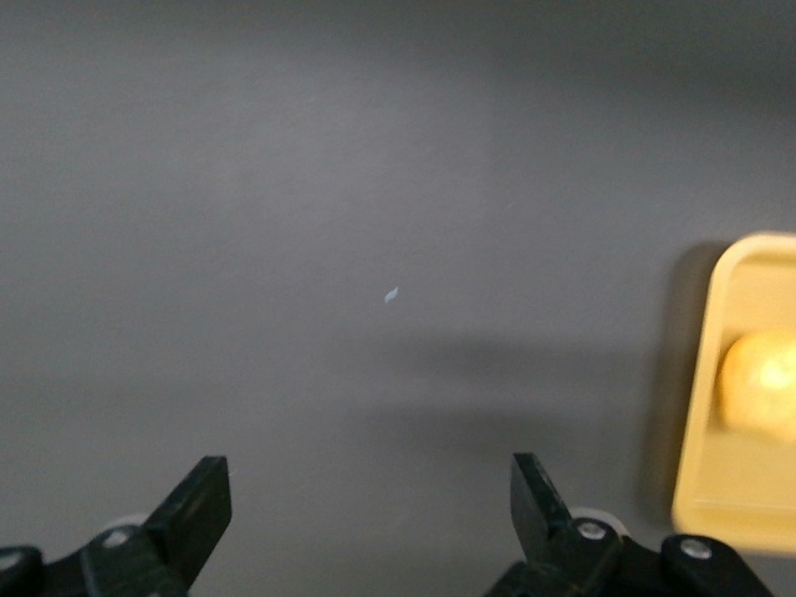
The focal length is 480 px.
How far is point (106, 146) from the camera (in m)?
0.391
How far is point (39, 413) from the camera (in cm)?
41.9
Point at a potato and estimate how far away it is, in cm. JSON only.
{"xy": [759, 370], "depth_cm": 36.9}
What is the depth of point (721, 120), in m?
0.386
